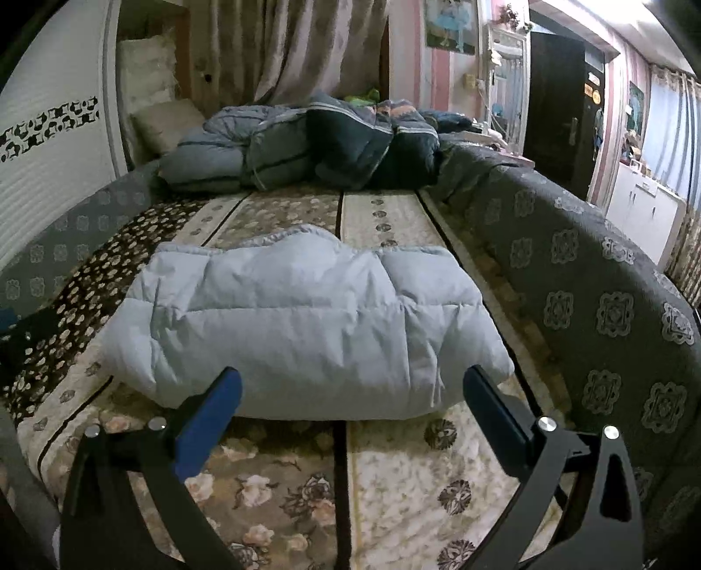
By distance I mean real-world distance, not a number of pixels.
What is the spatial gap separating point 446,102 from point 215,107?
5.046ft

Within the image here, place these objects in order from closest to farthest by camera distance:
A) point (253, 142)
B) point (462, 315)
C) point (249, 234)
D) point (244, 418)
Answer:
point (462, 315) → point (244, 418) → point (249, 234) → point (253, 142)

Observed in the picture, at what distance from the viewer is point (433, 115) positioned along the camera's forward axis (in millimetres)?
1167

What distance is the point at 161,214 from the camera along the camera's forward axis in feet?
3.24

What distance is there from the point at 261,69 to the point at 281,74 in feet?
0.41

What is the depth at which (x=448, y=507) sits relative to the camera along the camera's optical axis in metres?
0.22

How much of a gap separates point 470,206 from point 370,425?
0.70 m

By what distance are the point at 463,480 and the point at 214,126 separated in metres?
1.56

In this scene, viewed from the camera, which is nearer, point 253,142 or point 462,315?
point 462,315

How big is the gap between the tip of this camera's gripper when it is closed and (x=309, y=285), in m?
0.11

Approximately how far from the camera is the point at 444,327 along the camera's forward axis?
0.720ft

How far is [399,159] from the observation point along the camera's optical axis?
0.97 metres

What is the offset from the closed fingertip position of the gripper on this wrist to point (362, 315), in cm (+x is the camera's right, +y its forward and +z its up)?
(0.9, 8.7, 1.4)

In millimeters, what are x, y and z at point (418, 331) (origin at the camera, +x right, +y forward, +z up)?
(55, 216, -35)

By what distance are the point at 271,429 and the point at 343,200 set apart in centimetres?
83.4

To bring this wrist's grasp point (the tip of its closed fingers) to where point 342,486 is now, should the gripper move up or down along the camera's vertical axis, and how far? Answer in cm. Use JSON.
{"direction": "down", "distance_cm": 19.5}

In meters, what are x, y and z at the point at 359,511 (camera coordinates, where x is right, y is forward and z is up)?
(0.010, 0.227, -0.250)

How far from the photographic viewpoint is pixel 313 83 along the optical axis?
1.13 m

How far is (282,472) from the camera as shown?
0.27 metres

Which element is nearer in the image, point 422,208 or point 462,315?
point 462,315

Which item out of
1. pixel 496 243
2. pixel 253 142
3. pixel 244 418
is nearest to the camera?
pixel 244 418

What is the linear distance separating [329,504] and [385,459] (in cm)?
9.1

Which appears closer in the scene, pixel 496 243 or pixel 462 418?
pixel 462 418

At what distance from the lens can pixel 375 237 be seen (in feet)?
2.44

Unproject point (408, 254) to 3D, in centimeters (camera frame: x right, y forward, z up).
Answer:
(6.4, 29.1, 3.7)

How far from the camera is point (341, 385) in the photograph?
20.5 cm

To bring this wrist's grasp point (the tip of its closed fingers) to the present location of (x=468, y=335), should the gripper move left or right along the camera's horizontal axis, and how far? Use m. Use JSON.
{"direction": "right", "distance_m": 0.100}
